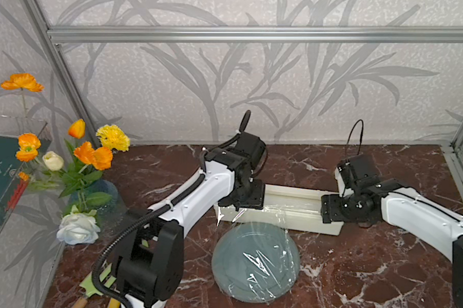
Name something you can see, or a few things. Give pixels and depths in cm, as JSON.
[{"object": "flower bouquet in glass vase", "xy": [81, 179], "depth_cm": 85.4}, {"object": "red pen", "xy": [19, 191], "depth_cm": 70.8}, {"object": "green garden fork wooden handle", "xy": [77, 306], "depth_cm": 88.0}]
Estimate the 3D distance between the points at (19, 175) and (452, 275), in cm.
73.6
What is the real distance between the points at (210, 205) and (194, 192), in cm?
5.1
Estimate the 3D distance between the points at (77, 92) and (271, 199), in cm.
63.7
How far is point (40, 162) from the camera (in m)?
0.76
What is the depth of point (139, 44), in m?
1.00
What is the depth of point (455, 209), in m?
1.08
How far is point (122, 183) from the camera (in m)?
1.14
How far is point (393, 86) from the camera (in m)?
1.12
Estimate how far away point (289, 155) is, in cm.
120.6
